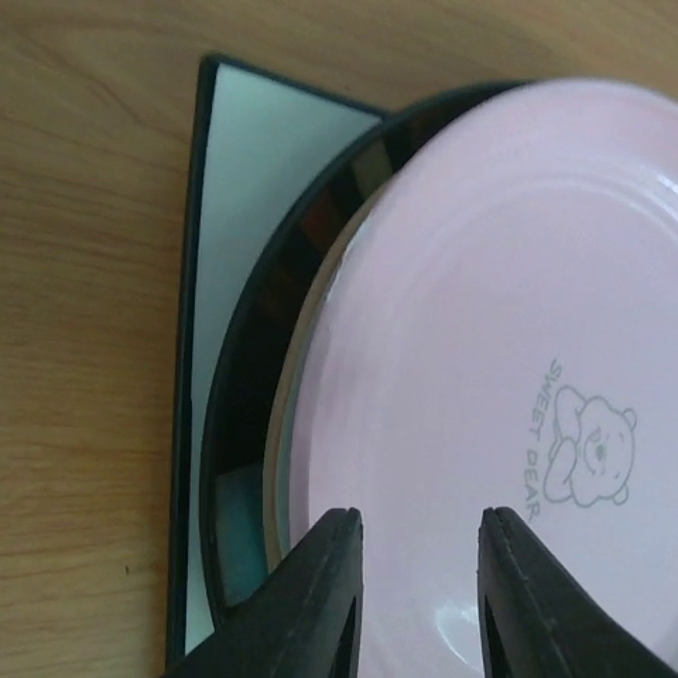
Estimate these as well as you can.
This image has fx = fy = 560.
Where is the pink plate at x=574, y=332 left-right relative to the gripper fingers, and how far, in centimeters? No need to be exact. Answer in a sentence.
My estimate is 5 centimetres right.
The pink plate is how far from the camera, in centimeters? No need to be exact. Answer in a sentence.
I'd estimate 16 centimetres.
